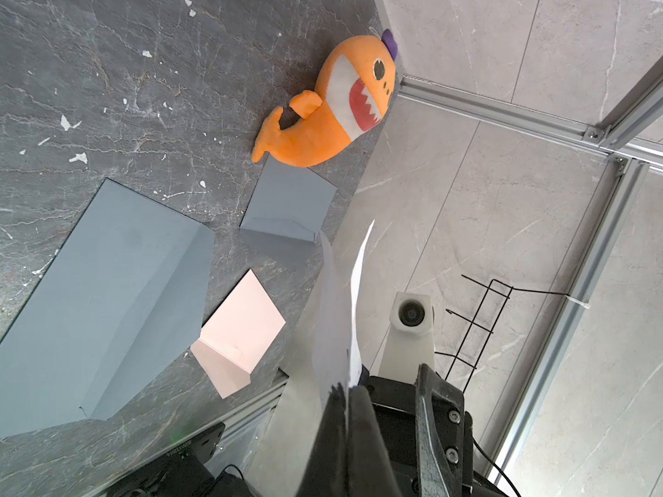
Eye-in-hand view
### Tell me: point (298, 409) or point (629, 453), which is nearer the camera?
point (629, 453)

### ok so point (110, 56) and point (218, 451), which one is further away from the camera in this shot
point (218, 451)

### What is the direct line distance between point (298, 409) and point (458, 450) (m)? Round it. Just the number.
0.67

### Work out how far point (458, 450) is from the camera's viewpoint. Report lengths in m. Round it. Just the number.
0.18

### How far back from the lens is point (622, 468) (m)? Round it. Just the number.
0.52

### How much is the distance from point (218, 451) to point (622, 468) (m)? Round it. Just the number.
0.73

